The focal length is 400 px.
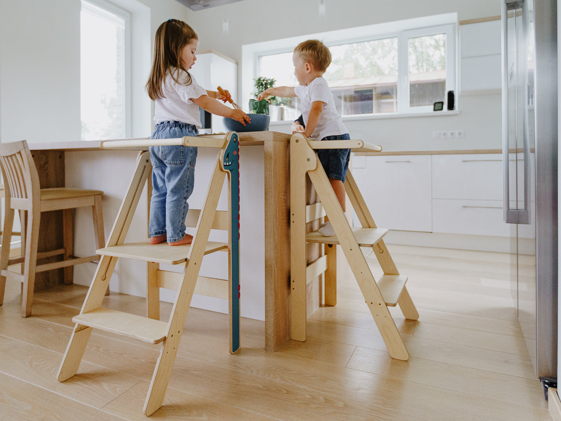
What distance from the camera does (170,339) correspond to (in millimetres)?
1100

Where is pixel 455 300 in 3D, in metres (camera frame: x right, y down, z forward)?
(0.88, 0.45, 1.99)

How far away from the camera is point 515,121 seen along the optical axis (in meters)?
1.52

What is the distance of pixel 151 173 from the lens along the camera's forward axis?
5.82ft

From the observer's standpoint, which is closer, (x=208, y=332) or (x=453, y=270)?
(x=208, y=332)

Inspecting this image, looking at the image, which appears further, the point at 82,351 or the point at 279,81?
the point at 279,81

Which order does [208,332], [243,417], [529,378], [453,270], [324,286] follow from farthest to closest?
1. [453,270]
2. [324,286]
3. [208,332]
4. [529,378]
5. [243,417]

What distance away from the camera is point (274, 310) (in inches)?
56.3

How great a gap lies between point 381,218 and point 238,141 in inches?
96.9

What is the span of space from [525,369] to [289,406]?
2.64ft

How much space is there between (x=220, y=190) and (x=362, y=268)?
56 cm

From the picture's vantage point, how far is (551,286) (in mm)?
1115

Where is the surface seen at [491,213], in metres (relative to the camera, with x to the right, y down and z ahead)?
(1.69, 0.03, 3.17)

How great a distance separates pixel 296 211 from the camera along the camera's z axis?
150 cm

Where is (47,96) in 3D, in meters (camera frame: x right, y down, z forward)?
(-1.96, -0.95, 3.33)

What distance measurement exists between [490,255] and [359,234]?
2010 millimetres

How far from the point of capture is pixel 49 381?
1211mm

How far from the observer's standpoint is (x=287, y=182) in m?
1.53

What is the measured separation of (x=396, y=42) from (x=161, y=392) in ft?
13.5

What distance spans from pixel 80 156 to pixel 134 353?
4.24 feet

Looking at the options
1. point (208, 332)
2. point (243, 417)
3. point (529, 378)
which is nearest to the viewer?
point (243, 417)

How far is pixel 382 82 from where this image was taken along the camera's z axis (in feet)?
13.8

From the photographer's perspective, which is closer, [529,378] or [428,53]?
[529,378]
